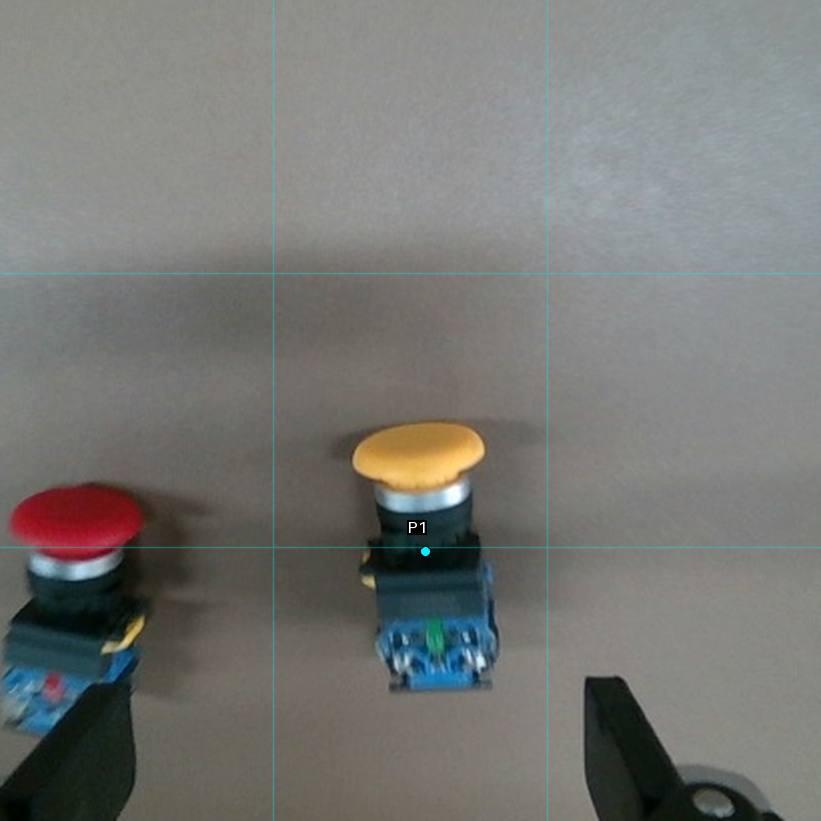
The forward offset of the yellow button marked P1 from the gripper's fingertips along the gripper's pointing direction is 7 cm.
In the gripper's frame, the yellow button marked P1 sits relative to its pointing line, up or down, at 1 cm up.
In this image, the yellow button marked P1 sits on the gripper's right.
